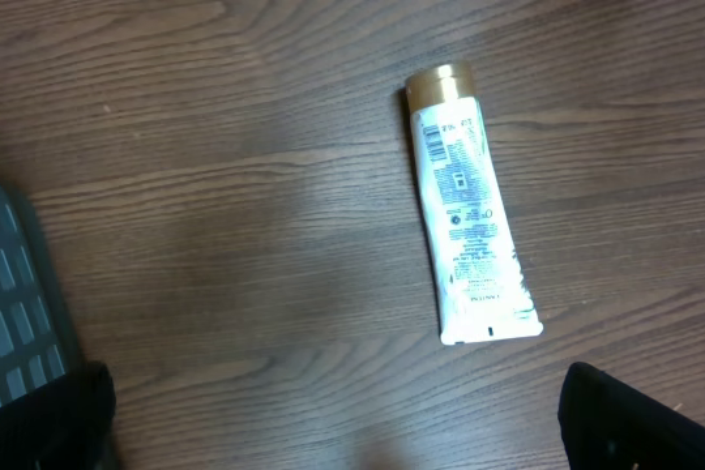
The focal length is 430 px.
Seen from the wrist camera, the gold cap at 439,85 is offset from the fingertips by 0.076 meters to the right.
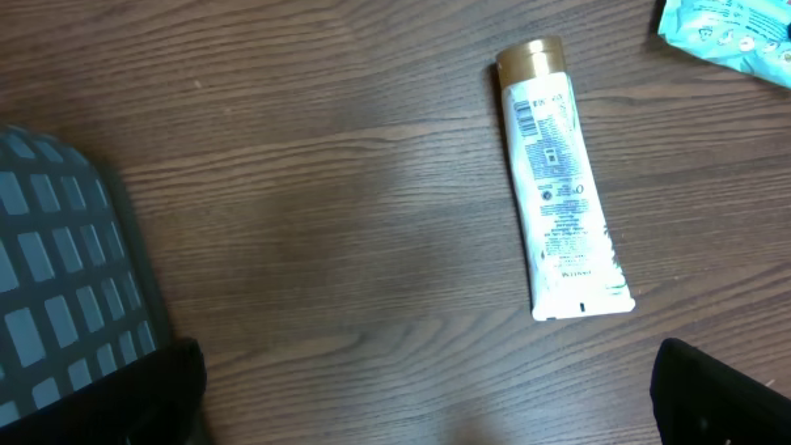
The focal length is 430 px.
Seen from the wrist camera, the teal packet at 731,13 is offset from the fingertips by 0.234 meters to the right.
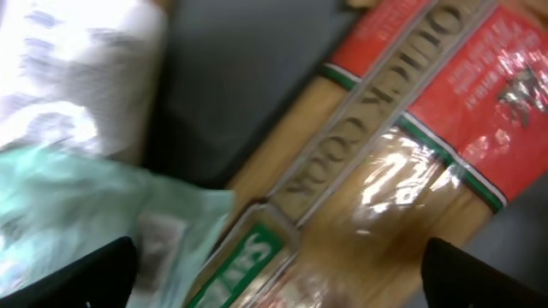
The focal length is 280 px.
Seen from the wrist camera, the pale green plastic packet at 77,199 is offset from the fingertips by 0.071 meters to the left.
